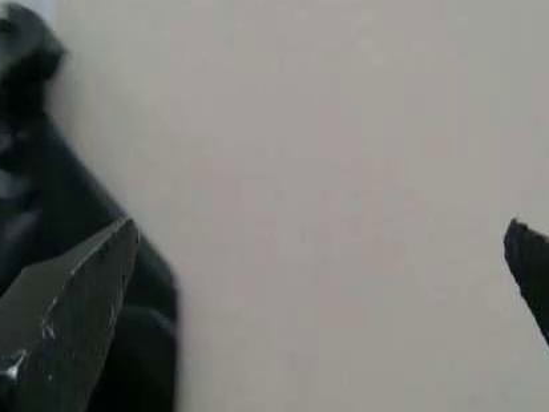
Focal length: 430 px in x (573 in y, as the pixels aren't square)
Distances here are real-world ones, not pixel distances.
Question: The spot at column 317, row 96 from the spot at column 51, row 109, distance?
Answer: 23.5cm or so.

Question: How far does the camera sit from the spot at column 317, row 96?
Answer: Its depth is about 37.8cm.

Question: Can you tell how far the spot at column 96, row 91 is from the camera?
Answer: Around 37.9cm.

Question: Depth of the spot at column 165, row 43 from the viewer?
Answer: It's about 37.6cm away.

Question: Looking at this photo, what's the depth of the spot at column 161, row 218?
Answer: Around 38.6cm.

